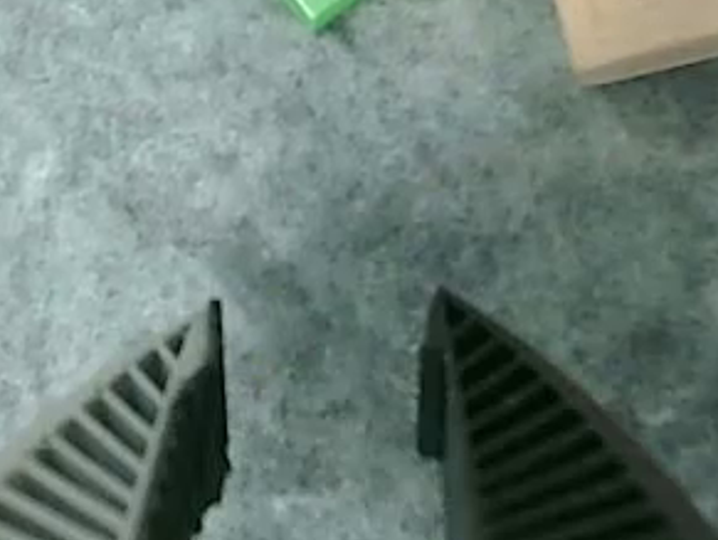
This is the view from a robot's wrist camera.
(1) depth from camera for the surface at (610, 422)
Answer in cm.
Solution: ~10.4 cm
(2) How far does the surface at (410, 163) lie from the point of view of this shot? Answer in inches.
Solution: ~5.7 in
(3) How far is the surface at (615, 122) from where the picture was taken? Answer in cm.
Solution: ~14.1 cm
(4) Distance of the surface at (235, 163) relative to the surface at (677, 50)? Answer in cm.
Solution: ~5.9 cm
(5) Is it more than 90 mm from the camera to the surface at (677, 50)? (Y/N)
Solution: Y
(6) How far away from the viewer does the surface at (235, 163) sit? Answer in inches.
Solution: ~5.9 in
